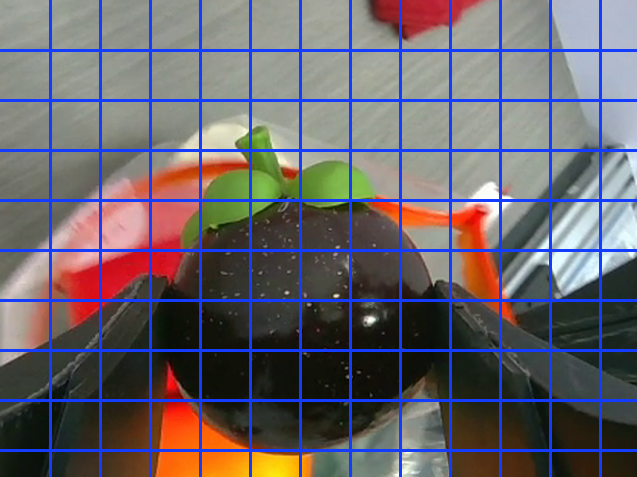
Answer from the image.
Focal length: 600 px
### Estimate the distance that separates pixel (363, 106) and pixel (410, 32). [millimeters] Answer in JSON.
{"answer_mm": 75}

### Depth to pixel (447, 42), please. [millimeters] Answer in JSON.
{"answer_mm": 502}

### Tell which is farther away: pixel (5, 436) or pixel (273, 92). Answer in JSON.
{"answer": "pixel (273, 92)"}

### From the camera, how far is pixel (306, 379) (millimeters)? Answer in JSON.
{"answer_mm": 117}

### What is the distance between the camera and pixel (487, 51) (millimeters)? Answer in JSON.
{"answer_mm": 537}

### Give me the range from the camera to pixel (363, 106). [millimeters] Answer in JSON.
{"answer_mm": 446}

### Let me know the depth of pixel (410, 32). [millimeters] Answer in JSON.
{"answer_mm": 463}

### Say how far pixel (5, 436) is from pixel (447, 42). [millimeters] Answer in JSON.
{"answer_mm": 496}

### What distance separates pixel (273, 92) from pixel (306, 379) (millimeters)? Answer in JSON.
{"answer_mm": 307}

